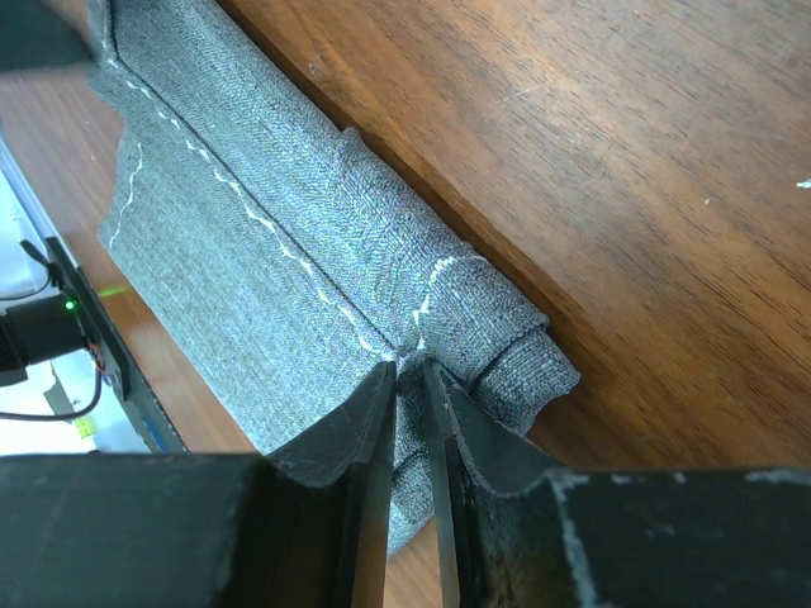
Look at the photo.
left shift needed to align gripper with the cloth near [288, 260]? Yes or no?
yes
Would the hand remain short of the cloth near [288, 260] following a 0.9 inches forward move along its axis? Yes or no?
yes
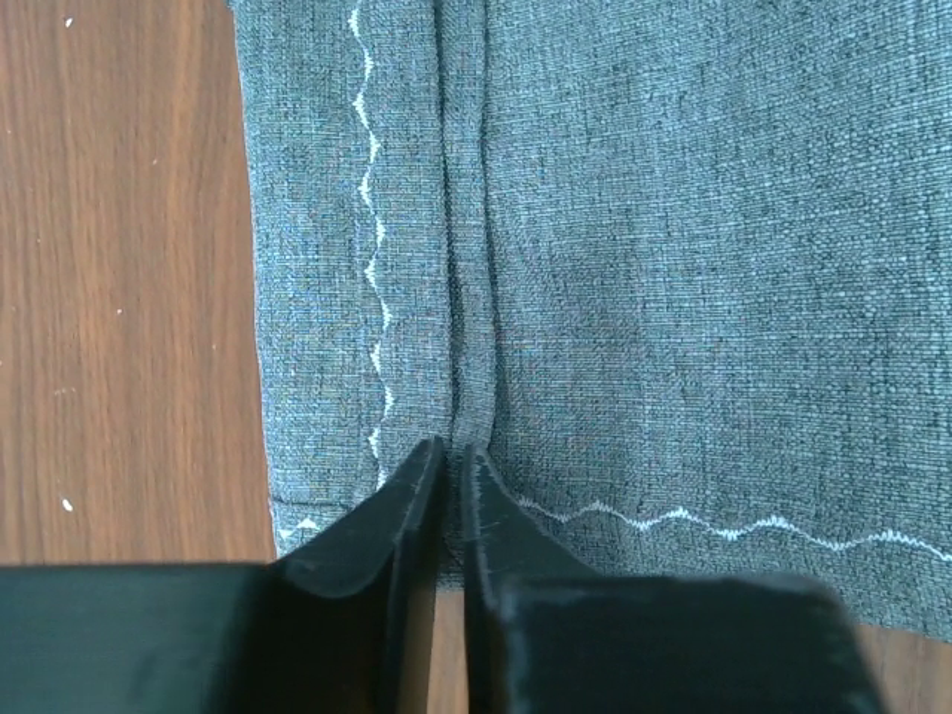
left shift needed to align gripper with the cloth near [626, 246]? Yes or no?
no
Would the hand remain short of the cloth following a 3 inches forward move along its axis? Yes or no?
no
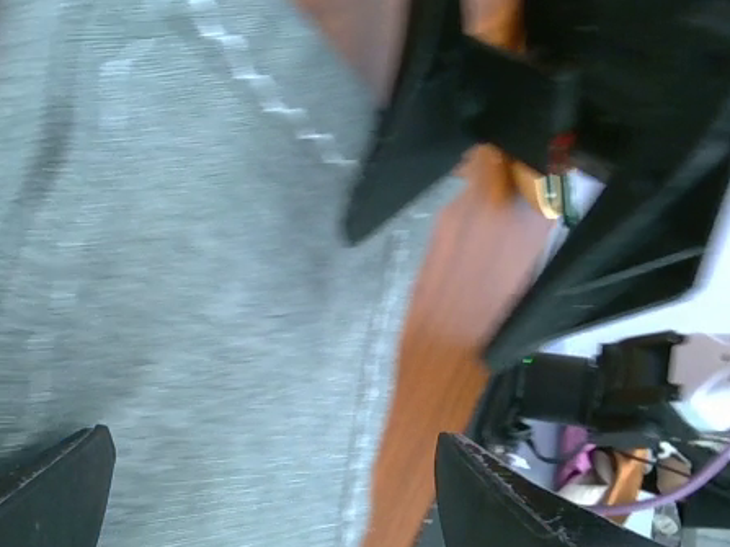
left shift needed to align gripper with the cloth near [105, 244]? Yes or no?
yes
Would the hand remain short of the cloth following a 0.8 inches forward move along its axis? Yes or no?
yes
